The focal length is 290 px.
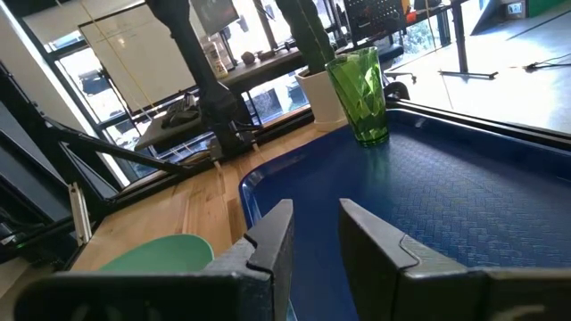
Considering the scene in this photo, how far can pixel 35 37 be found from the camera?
2975mm

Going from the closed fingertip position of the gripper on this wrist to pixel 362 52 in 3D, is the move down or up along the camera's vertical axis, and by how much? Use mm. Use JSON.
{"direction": "up", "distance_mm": 199}

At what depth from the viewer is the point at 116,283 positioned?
3.4 cm

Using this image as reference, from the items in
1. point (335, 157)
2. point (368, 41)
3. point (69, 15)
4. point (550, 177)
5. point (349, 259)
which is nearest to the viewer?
point (349, 259)

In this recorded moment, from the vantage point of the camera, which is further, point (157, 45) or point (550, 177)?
point (157, 45)

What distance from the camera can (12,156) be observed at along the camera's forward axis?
260.9cm

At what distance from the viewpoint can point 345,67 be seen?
48.0 cm

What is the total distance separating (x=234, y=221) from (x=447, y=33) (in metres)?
4.01

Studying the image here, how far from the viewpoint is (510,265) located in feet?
0.81

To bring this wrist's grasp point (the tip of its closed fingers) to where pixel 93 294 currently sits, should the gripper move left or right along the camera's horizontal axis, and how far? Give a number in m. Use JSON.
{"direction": "left", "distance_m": 0.034}

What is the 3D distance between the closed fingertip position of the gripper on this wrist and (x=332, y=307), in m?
0.20

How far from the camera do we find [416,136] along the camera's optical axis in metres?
0.51

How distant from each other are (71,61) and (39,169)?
1.24 m

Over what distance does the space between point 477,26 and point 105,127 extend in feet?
16.31

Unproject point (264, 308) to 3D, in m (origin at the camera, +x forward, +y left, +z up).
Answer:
(0.048, 0.004, -0.024)

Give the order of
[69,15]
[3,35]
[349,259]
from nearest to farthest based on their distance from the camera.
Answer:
1. [349,259]
2. [3,35]
3. [69,15]

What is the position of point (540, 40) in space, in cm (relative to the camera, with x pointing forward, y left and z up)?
(310.7, -272.0, 131.3)

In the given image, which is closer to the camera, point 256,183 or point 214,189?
point 256,183

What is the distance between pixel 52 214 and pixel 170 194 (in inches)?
119.24

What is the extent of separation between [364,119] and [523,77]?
9.565 ft

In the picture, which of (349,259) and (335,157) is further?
(335,157)

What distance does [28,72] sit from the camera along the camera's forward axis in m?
2.86

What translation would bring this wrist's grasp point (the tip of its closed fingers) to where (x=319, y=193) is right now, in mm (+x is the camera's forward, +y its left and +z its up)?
(347, -38, -30)

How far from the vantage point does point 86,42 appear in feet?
10.06

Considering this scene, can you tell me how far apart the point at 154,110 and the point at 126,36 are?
0.76 meters

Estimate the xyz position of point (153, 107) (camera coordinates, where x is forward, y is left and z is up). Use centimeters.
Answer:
(302.2, 142.1, 57.0)

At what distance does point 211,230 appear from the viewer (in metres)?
0.48
